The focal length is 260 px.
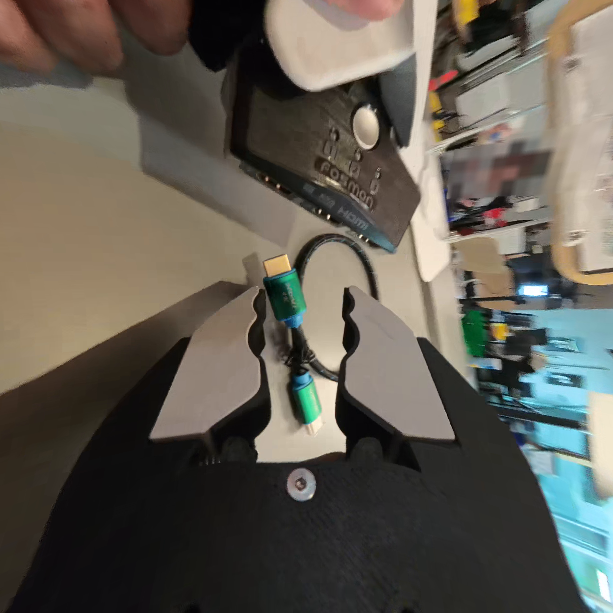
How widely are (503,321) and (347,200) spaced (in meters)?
4.06

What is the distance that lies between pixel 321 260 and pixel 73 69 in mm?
156

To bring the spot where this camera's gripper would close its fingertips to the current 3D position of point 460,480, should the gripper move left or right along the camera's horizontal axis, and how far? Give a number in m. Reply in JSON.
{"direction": "right", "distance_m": 0.033}

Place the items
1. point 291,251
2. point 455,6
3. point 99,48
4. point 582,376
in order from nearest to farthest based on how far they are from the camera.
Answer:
point 99,48 → point 291,251 → point 455,6 → point 582,376

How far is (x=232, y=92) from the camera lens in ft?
0.26

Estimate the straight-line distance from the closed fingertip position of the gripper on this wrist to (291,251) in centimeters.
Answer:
4.8

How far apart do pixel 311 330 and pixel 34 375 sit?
14.3cm

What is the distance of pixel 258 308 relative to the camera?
11.4cm

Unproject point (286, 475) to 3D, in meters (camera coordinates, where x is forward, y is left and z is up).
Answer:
(0.051, 0.004, -0.034)

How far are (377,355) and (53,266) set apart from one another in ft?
0.39

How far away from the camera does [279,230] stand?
17.3 centimetres

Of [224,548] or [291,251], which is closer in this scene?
[224,548]

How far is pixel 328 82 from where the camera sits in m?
0.08

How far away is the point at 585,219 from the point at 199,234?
0.46m

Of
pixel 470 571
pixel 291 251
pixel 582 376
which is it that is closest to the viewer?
pixel 470 571

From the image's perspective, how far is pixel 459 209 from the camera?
6.215 feet

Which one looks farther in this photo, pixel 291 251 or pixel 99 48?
pixel 291 251

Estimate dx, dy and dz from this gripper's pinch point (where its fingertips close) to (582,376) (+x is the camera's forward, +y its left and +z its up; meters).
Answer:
(4.553, -5.036, -1.294)

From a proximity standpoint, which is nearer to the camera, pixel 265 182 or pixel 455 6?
pixel 265 182

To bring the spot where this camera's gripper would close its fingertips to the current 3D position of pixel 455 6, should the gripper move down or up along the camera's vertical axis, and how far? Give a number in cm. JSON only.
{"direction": "up", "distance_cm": 319.5}

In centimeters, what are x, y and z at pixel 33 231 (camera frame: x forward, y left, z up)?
(8.9, 9.4, 2.6)

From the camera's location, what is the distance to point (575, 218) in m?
0.32

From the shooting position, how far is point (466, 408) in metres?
0.07

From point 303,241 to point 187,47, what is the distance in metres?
0.12

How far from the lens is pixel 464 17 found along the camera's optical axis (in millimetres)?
2989

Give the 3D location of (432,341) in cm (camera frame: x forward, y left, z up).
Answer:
(39.6, -19.5, -5.4)

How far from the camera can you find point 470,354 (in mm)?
2114
